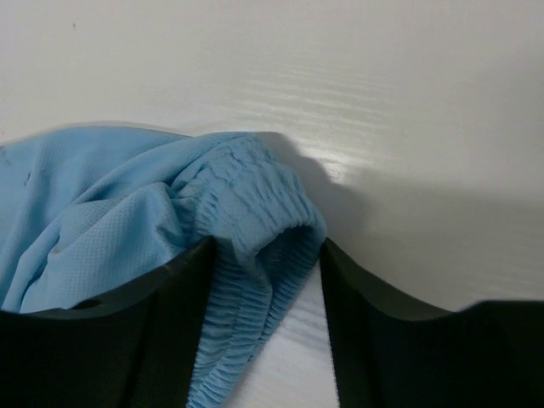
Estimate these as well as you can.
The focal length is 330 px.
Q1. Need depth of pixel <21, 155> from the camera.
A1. ~8.7 inches

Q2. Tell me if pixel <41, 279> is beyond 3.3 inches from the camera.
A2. yes

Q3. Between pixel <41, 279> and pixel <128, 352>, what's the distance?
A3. ~7.5 inches

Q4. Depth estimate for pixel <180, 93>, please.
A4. ~7.0 inches

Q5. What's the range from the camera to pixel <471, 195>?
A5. ~5.1 inches

